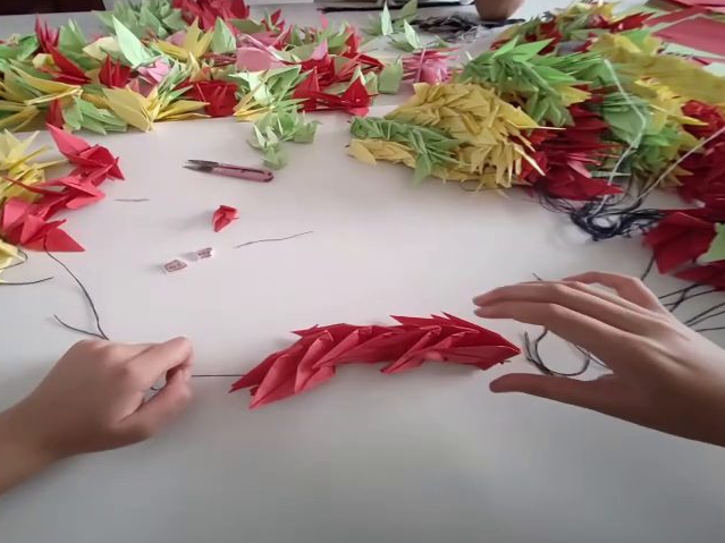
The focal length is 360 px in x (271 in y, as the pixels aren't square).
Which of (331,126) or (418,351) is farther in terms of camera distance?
(331,126)

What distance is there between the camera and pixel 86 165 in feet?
1.007

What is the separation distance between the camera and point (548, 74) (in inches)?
14.58

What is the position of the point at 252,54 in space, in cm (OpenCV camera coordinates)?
(-15.0, -40.4, 44.4)

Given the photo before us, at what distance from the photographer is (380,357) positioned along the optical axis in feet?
0.908

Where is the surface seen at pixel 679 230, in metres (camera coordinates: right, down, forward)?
(0.282, -0.056, 0.426)

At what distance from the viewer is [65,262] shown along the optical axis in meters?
0.268

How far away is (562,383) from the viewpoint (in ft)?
0.846

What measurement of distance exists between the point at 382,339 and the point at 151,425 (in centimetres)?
16.3

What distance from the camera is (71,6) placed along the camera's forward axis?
88.5cm

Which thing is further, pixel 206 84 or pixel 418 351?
pixel 206 84

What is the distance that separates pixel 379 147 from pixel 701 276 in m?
0.329

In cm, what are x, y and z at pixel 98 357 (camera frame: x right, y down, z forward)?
(-15.8, 7.1, 19.0)

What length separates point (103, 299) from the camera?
0.856ft

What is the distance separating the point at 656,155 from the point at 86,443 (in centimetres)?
61.4

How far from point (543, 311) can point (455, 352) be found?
0.073m

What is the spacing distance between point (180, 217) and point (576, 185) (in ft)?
1.326

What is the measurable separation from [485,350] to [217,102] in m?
0.479

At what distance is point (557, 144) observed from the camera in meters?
0.419

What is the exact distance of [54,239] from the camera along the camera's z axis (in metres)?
0.275
